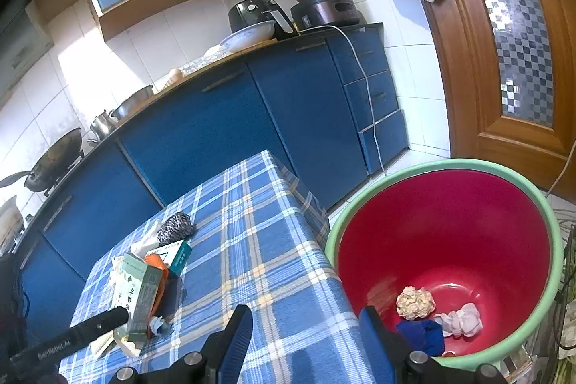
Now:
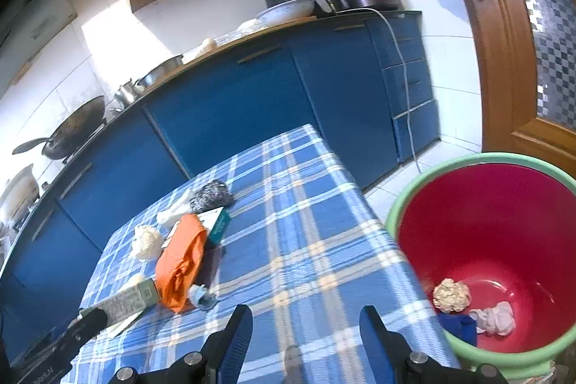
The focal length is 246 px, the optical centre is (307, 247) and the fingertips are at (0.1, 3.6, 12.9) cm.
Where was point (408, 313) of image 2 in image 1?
[330, 325]
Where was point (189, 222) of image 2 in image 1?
[156, 254]
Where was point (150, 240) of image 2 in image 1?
[124, 270]
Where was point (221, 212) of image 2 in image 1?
[182, 243]
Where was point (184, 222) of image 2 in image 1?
[152, 253]
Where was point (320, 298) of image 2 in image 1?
[258, 314]
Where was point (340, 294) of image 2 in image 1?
[274, 310]
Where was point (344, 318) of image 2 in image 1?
[276, 331]
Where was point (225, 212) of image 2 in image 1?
[186, 243]
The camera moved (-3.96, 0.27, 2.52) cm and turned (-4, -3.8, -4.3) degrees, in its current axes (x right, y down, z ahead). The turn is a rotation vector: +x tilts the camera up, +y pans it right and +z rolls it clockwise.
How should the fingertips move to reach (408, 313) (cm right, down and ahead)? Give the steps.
Same point in image 1: (330, 325)
Lens distortion: too large to triangulate
Depth by eye ≈ 14.1 cm
Right of the camera ≈ 6.3 cm
Down from the camera ≈ 4.2 cm
From the fingertips = (right, down, depth) − fingertips = (6.3, 4.2, 14.1) − (0.1, 3.6, 12.9) = (6.2, 0.6, 1.2) cm
Is that point where the fingertips would close? no
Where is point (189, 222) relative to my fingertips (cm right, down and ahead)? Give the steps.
Same point in image 1: (156, 254)
Lens distortion: too large to triangulate
Depth by eye ≈ 23.4 cm
Right of the camera ≈ -12.2 cm
Down from the camera ≈ -2.5 cm
From the fingertips = (right, down, depth) − fingertips = (-12.2, -2.5, 23.4) − (0.1, 3.6, 12.9) = (-12.3, -6.1, 10.5) cm
Is that point where the fingertips would close? no
